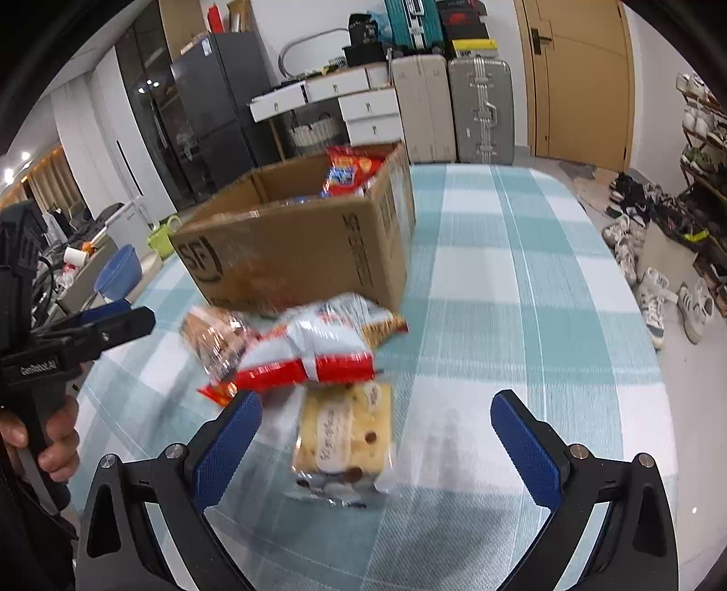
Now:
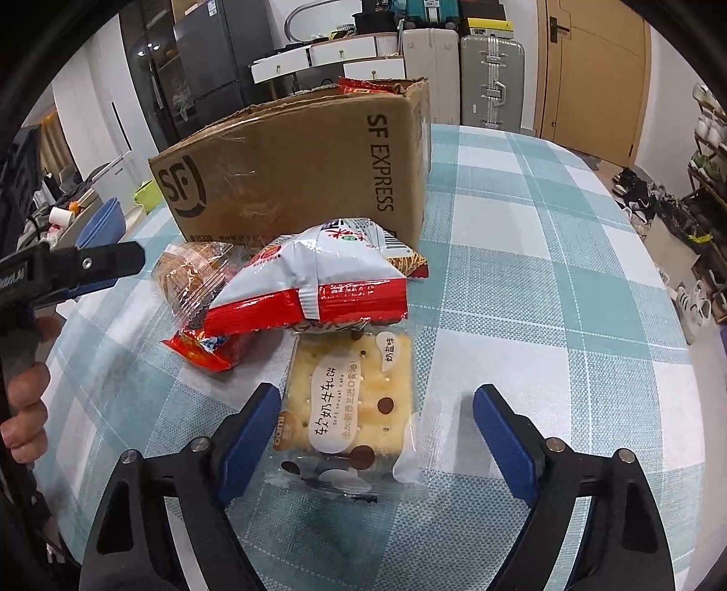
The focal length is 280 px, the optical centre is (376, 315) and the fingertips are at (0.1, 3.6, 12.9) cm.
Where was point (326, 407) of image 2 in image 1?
[328, 439]
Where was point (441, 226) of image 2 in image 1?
[423, 280]
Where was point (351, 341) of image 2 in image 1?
[345, 390]
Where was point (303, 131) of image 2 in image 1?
[295, 227]
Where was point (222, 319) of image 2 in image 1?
[249, 380]
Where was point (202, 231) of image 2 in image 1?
[221, 295]
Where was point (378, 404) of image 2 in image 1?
[365, 437]
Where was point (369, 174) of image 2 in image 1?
[350, 259]
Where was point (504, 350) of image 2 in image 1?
[470, 389]
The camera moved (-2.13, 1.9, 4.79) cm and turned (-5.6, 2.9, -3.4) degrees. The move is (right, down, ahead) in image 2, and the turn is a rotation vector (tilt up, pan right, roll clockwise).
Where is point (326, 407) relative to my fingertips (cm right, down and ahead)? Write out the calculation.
In image 1: (328, 439)
Lens distortion: too large to triangulate
Depth: about 13.2 cm
Right of the camera: about -2.5 cm
Down from the camera: about 4.5 cm
From the fingertips = (right, down, depth) - fingertips = (-2.5, 4.5, 13.2) - (0.1, 3.6, 12.9) = (-2.6, 0.9, 0.3) cm
Is that point where the fingertips would close? maybe
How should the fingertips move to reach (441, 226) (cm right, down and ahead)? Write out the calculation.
In image 1: (423, 280)
Lens distortion: too large to triangulate
Depth: about 23.9 cm
Right of the camera: about 5.9 cm
Down from the camera: about -8.1 cm
From the fingertips = (right, down, depth) - fingertips = (5.9, -8.1, 23.9) - (0.1, 3.6, 12.9) = (5.8, -11.7, 11.0) cm
Is that point where the fingertips would close? no
